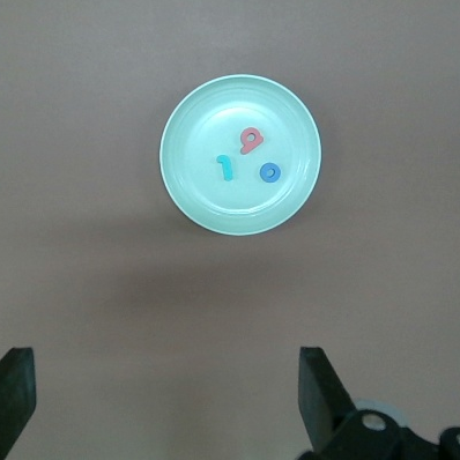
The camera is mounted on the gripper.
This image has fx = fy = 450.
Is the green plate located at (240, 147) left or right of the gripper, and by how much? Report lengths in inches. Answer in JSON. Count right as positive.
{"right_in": 2.6}
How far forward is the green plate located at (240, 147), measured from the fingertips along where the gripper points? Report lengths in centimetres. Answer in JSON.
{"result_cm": 41.0}
